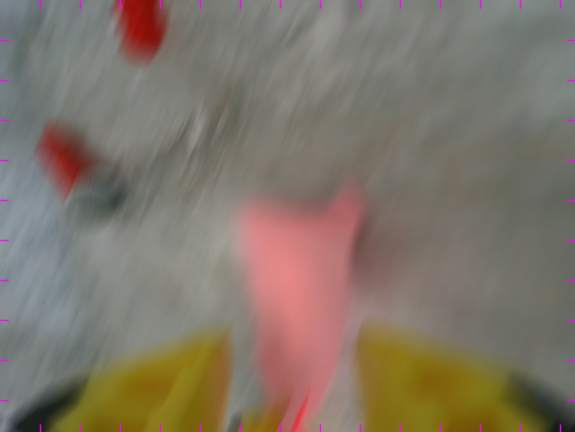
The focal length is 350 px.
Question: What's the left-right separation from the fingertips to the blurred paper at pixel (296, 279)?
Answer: 4 millimetres right.

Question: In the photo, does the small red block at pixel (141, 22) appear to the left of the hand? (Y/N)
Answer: Y.

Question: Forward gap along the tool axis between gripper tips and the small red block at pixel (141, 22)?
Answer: 242 millimetres.

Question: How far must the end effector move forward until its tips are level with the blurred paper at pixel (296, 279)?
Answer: 106 millimetres.

